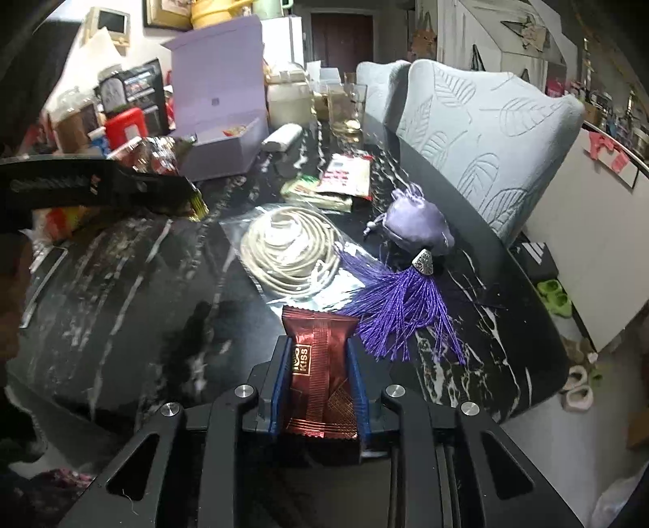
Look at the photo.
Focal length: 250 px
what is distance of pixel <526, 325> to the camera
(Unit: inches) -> 5.6 inches
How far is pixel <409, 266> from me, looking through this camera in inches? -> 7.5 inches
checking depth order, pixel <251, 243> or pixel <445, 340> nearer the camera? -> pixel <445, 340>
